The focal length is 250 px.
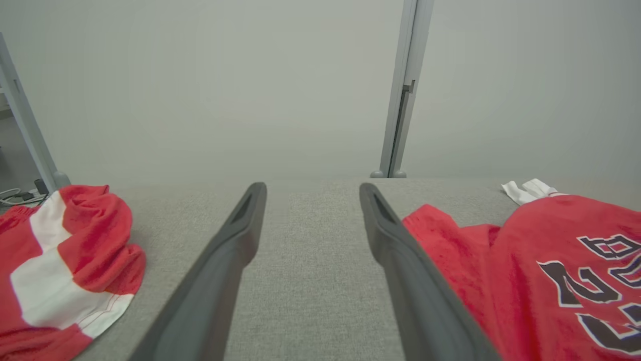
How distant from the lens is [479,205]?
35.2 centimetres

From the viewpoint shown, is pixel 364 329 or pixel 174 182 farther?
pixel 174 182

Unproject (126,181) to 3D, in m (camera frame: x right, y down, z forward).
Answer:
(-0.584, 0.021, 0.728)

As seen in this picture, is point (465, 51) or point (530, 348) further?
point (465, 51)

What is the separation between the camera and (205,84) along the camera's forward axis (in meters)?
0.617

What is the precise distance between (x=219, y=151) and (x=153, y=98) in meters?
0.208

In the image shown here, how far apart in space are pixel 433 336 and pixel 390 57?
2.164ft

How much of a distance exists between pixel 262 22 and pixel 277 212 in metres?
0.469

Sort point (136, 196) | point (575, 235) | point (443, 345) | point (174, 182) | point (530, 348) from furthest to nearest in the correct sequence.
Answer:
point (174, 182) > point (136, 196) > point (575, 235) > point (530, 348) > point (443, 345)

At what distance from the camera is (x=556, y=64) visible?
2.021 feet

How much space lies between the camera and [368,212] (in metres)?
0.093

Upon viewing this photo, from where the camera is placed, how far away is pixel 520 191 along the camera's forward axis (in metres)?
0.374

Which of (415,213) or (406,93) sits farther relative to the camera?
(406,93)

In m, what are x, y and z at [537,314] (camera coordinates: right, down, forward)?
(0.169, 0.109, 0.183)

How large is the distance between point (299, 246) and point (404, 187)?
217 millimetres

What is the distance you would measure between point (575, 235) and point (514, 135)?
57.3cm

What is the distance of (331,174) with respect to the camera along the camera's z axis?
0.746 metres

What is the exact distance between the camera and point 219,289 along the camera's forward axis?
0.204 feet

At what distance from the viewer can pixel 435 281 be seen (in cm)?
6.3

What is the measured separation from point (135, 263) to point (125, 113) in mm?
588

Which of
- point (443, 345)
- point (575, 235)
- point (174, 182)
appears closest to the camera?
point (443, 345)

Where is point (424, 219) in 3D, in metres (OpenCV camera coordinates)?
(0.113, 0.048, 0.263)

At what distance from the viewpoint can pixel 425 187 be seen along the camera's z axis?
1.325 ft
